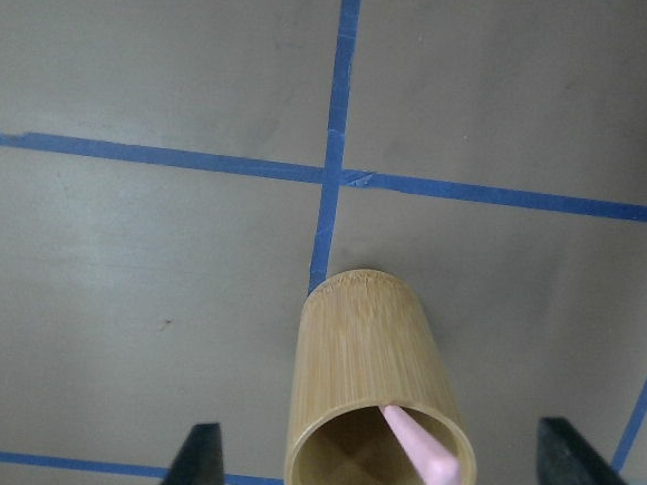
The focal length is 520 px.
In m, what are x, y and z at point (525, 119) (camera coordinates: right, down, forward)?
(0.113, -0.068, 0.286)

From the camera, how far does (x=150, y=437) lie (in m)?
0.373

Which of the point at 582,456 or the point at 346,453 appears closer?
the point at 582,456

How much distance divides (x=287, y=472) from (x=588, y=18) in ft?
0.875

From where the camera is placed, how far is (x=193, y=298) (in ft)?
1.084

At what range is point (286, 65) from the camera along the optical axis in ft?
0.912

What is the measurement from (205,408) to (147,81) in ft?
0.716

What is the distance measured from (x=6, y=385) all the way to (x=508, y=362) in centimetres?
34.2

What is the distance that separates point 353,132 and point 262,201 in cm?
6.6

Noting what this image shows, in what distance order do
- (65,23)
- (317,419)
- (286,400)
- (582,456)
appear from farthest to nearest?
(286,400) → (65,23) → (317,419) → (582,456)

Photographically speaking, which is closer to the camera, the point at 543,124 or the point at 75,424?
the point at 543,124

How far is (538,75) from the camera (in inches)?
10.89

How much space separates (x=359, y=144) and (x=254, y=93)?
0.064 m

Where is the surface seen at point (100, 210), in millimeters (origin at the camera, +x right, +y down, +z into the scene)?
(-132, -19, 310)

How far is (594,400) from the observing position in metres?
0.355

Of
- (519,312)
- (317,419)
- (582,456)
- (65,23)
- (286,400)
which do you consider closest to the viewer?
(582,456)

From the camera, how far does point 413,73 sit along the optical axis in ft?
0.912

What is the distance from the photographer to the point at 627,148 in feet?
0.953

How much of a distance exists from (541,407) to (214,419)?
0.229m

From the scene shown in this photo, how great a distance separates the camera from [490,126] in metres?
0.287

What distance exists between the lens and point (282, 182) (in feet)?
0.990

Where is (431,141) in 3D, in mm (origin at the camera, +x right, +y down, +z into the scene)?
(61, -57, 291)

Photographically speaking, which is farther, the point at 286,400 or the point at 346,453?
the point at 286,400
